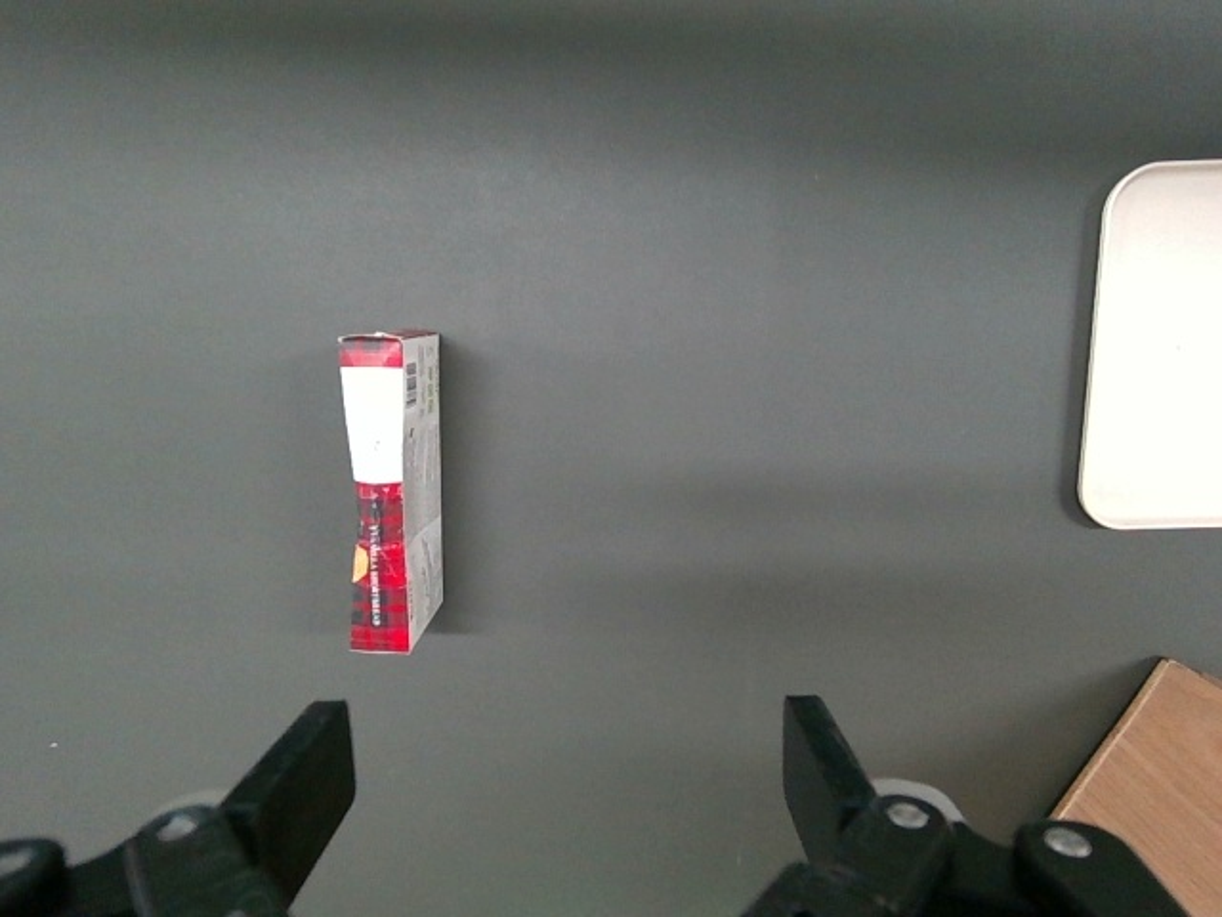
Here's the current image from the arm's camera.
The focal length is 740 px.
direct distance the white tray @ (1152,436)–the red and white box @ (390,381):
21.6 inches
